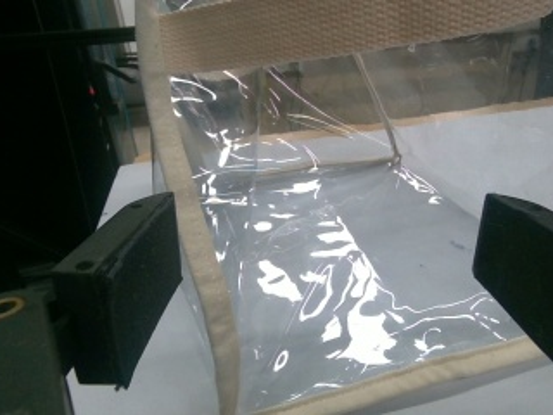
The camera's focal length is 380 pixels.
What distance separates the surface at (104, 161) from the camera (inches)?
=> 56.3 inches
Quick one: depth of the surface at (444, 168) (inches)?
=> 14.9 inches
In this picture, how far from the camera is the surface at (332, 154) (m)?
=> 0.424 meters
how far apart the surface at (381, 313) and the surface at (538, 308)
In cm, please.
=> 13.1 centimeters
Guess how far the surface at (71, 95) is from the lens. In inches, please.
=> 50.0 inches
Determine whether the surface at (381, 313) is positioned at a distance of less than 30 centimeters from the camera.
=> Yes
